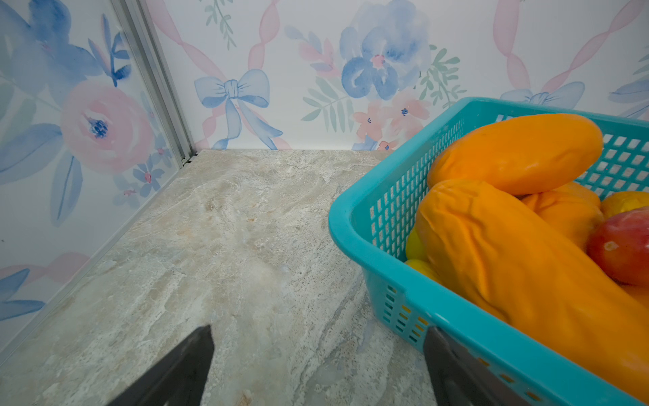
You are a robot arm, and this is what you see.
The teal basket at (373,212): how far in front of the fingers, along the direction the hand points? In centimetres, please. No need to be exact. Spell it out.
Nine centimetres.
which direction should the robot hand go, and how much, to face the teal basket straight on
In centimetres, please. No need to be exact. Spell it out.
Right four centimetres, then up one centimetre.
